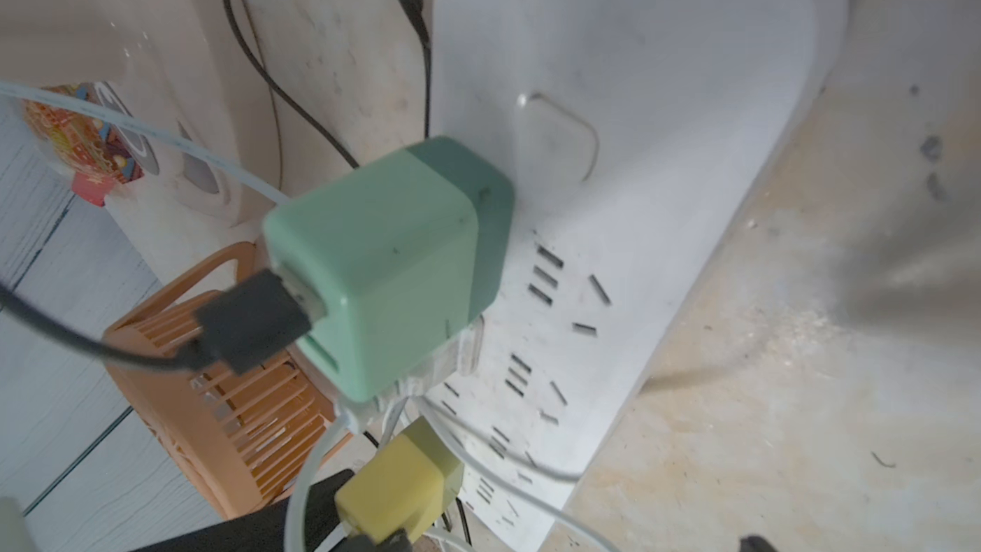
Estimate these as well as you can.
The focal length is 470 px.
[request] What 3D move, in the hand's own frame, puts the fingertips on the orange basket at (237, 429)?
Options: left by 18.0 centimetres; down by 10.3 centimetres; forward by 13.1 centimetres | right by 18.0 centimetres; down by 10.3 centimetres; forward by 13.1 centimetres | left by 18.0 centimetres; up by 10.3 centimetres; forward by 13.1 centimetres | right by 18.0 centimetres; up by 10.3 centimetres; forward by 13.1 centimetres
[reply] left by 18.0 centimetres; down by 10.3 centimetres; forward by 13.1 centimetres
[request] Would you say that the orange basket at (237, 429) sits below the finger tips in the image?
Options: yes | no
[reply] no
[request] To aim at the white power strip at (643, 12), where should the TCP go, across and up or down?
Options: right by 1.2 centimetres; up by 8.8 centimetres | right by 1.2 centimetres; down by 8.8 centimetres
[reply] right by 1.2 centimetres; up by 8.8 centimetres
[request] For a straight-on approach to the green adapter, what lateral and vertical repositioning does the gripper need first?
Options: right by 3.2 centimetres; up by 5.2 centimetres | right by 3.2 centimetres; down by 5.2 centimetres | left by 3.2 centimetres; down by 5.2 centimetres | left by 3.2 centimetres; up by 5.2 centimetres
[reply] left by 3.2 centimetres; up by 5.2 centimetres
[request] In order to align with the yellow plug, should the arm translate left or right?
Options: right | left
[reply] left
